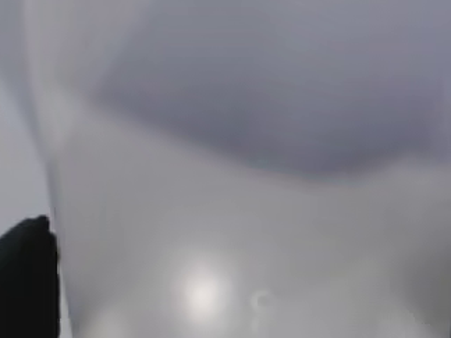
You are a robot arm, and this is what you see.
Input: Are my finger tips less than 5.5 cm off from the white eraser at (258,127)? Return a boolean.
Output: true
